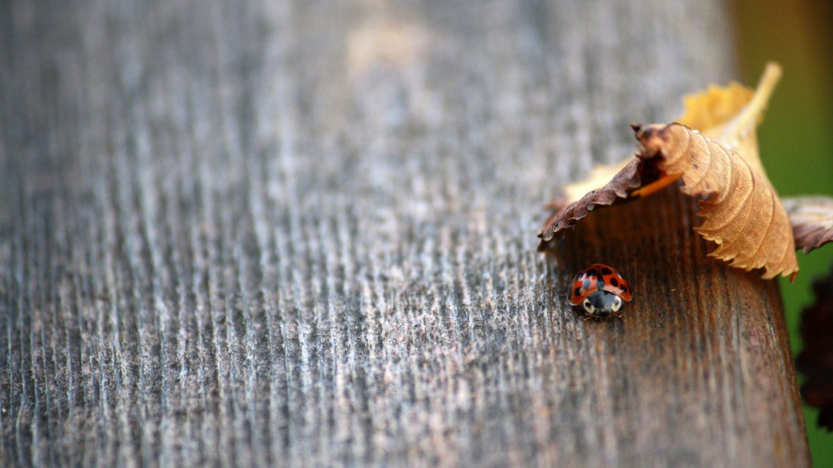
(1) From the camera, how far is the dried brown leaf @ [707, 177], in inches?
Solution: Approximately 4in
